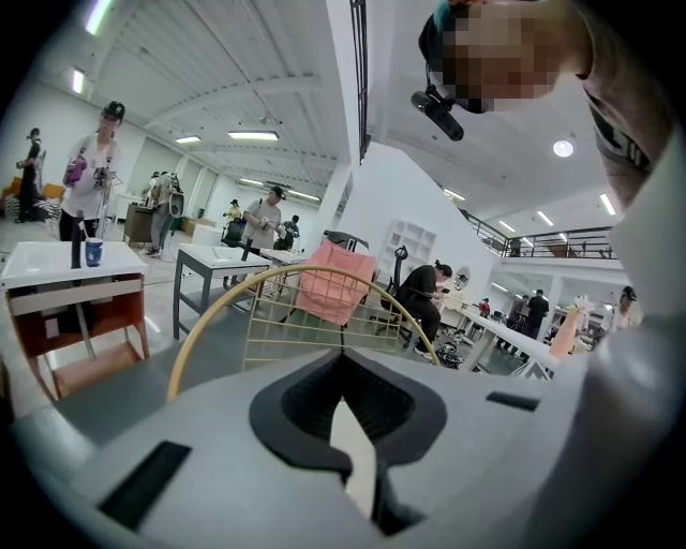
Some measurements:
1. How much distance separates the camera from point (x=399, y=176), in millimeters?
3372 millimeters
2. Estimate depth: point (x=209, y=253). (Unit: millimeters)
1011 millimeters
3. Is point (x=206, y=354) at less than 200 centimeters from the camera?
Yes
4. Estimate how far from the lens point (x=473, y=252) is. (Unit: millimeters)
3265 millimeters
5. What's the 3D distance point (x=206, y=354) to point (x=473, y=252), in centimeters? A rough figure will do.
485 centimeters
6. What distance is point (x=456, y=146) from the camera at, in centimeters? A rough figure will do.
434 centimeters
